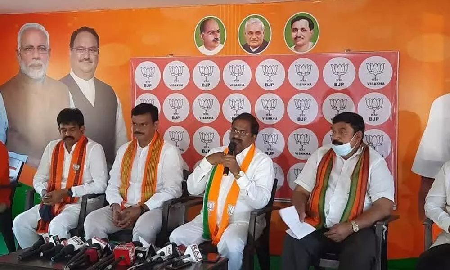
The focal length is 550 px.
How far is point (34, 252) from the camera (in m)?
3.543
